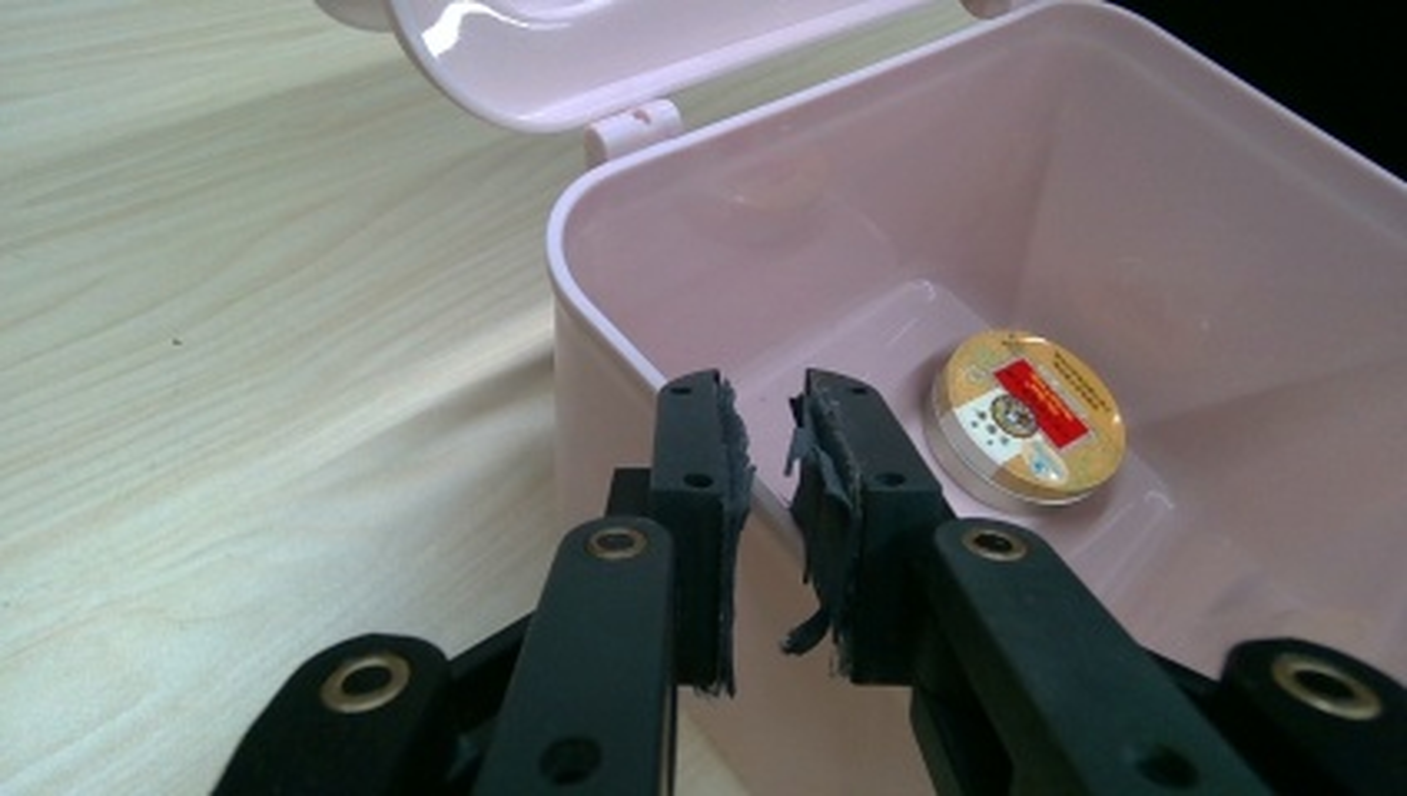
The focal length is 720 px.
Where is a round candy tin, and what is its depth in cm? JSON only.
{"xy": [1023, 422], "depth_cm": 25.6}
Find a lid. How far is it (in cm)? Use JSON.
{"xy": [549, 64], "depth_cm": 16.3}
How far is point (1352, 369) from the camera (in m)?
0.220
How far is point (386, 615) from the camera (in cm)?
20.7
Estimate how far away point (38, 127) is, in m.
0.281
